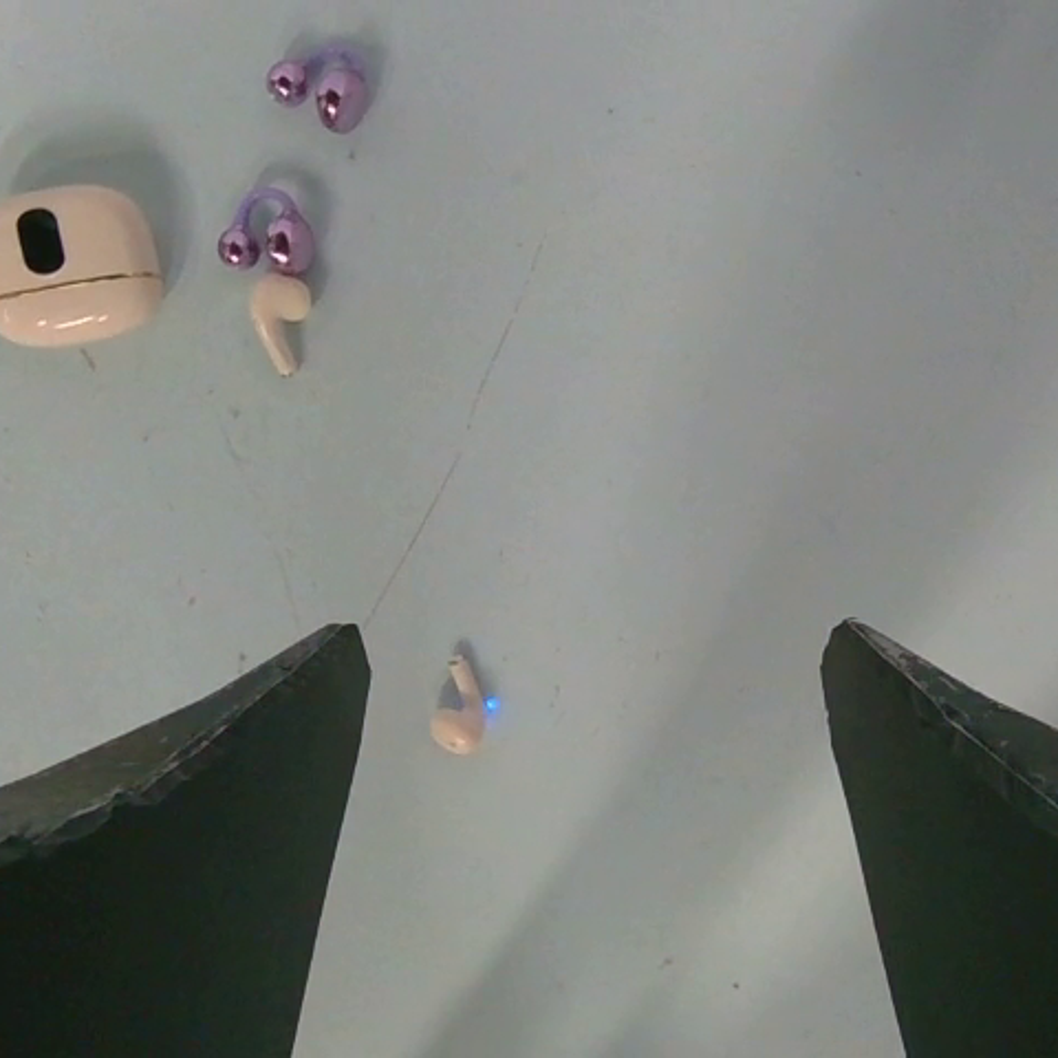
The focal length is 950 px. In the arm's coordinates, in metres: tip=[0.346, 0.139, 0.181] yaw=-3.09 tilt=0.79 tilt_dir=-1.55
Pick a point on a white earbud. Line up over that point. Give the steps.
White earbud: at (276, 320)
Where the gripper would land: (582, 536)
Offset right in the picture ~ -0.096 m
Offset up in the picture ~ 0.069 m
Picture right, in the arm's axes = (cos(yaw), sin(yaw)) = (cos(-3.09), sin(-3.09)) = (-0.999, -0.052)
Picture up, in the arm's axes = (-sin(yaw), cos(yaw)) = (0.052, -0.999)
Move = offset right * picture right + offset up * picture up = -0.096 * (-0.999, -0.052) + 0.069 * (0.052, -0.999) = (0.099, -0.064) m
New position = tip + move = (0.346, 0.139) + (0.099, -0.064) = (0.445, 0.075) m
Distance to move = sqrt(0.099**2 + (-0.064)**2) = 0.118 m
Already lined up (within 0.02 m)? 0.118 >= 0.02, so no
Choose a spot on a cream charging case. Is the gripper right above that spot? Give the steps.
Cream charging case: at (67, 265)
Where the gripper would land: (582, 536)
Offset right in the picture ~ -0.151 m
Offset up in the picture ~ 0.083 m
Picture right, in the arm's axes = (cos(yaw), sin(yaw)) = (cos(-3.09), sin(-3.09)) = (-0.999, -0.052)
Picture up, in the arm's axes = (-sin(yaw), cos(yaw)) = (0.052, -0.999)
Move = offset right * picture right + offset up * picture up = -0.151 * (-0.999, -0.052) + 0.083 * (0.052, -0.999) = (0.155, -0.075) m
New position = tip + move = (0.346, 0.139) + (0.155, -0.075) = (0.501, 0.064) m
Distance to move = sqrt(0.155**2 + (-0.075)**2) = 0.172 m
Lined up (within 0.02 m)? 0.172 >= 0.02, so no
